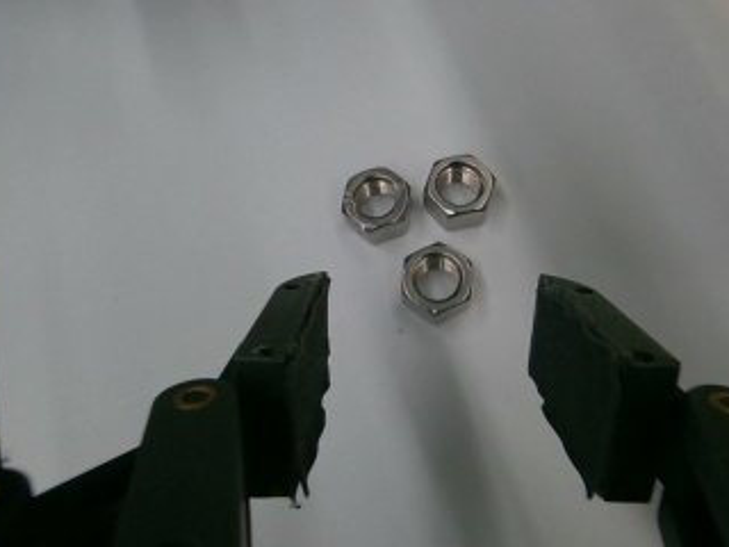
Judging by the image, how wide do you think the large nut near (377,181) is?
2.2 centimeters
